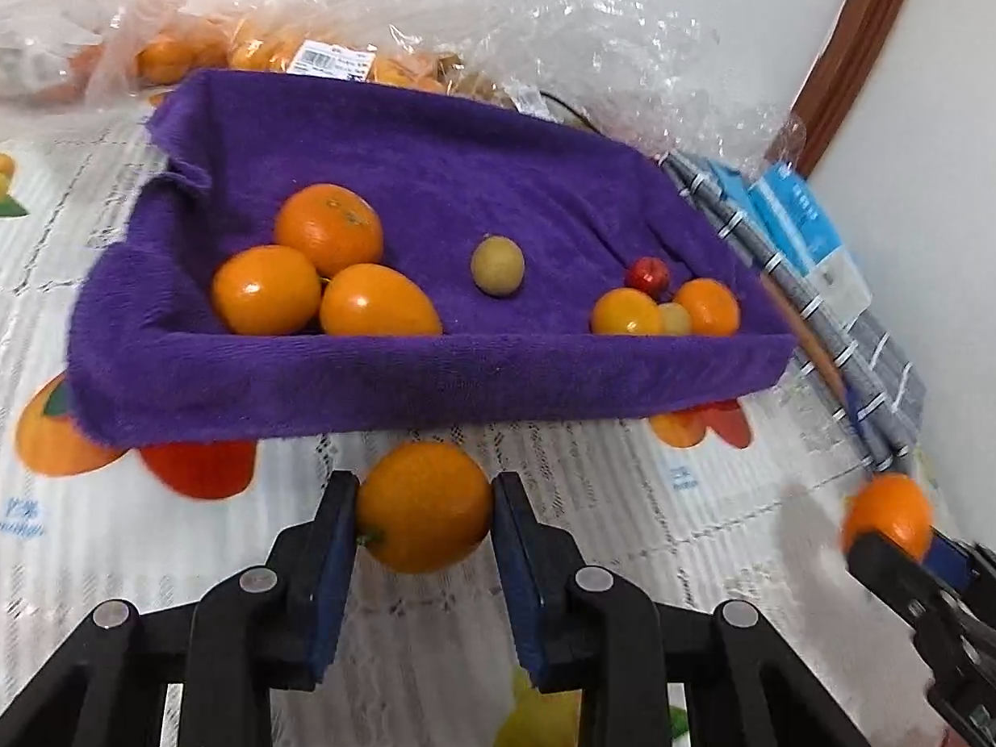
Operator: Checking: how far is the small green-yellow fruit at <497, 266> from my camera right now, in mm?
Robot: about 204 mm
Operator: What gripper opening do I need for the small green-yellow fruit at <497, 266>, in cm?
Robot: about 2.4 cm
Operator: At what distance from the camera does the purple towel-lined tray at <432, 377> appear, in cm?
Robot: about 14.7 cm
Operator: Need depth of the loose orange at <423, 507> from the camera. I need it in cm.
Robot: about 10.3 cm
